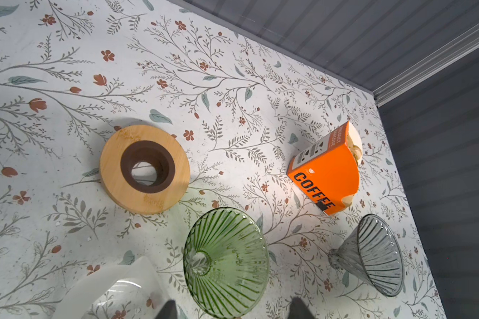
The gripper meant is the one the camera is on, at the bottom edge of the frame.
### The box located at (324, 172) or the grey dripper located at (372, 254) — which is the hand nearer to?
The box.

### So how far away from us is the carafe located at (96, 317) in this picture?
0.229 metres.

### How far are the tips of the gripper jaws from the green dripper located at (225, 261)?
0.196 metres.

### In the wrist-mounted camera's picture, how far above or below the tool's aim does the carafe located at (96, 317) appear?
0.128 metres down.

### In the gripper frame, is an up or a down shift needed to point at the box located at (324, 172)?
Down.

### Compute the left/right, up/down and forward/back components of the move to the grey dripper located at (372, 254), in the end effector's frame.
0.231 metres right / 0.195 metres down / 0.232 metres forward.

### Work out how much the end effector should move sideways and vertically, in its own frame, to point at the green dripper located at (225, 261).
0.005 metres left / 0.125 metres down.

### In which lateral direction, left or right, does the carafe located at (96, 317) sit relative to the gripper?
Left.

